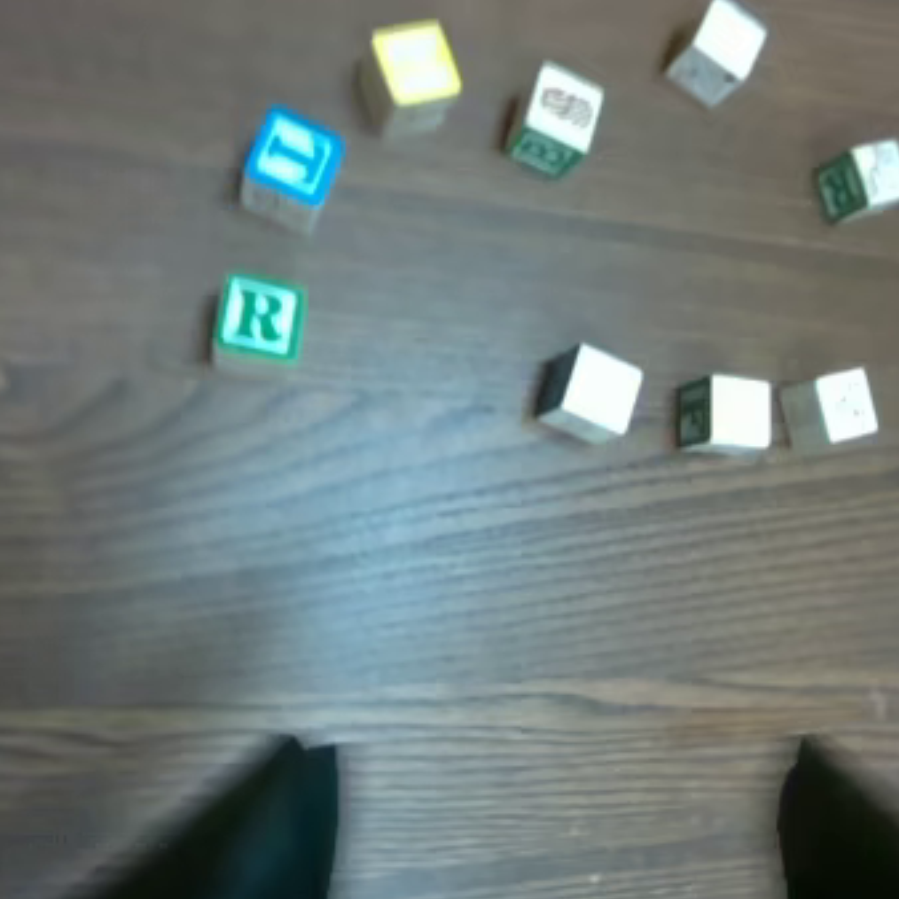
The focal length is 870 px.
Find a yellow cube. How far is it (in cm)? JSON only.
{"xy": [410, 81], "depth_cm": 34.6}
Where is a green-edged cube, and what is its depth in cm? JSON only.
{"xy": [264, 304], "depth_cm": 31.7}
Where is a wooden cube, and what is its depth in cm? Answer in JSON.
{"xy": [589, 394], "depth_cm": 36.0}
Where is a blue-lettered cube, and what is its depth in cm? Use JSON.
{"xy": [293, 158], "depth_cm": 32.6}
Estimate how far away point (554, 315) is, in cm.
39.2
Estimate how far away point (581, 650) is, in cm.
37.9
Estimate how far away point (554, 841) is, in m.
0.37
